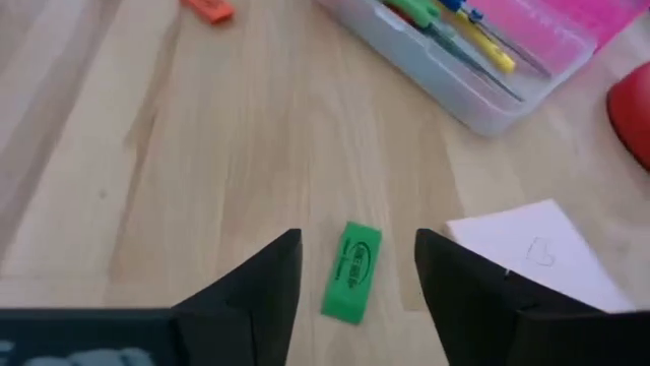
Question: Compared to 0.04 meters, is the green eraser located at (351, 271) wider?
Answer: No.

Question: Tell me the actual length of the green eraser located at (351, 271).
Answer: Around 4.9 centimeters long.

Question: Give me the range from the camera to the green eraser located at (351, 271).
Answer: Depth: 16.3 centimeters.

